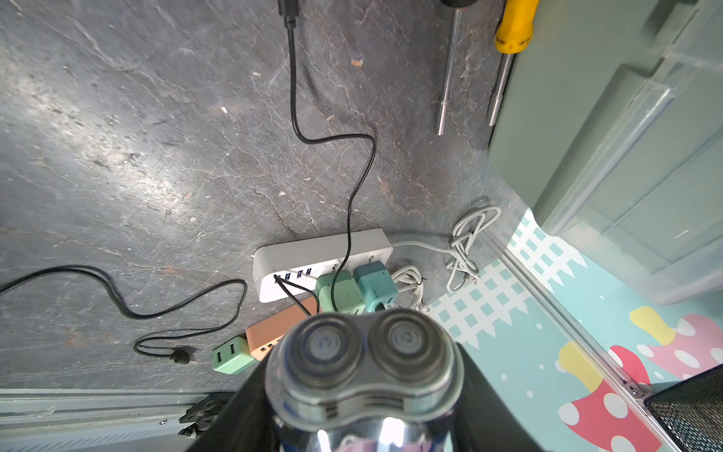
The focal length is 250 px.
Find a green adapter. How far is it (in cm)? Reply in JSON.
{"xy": [232, 358], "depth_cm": 32.1}
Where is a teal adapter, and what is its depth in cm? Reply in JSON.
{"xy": [380, 292], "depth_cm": 28.6}
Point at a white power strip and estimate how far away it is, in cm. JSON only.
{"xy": [305, 259], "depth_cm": 25.3}
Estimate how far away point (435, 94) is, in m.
0.223
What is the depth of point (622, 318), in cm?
56.5
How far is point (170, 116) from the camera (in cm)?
14.1
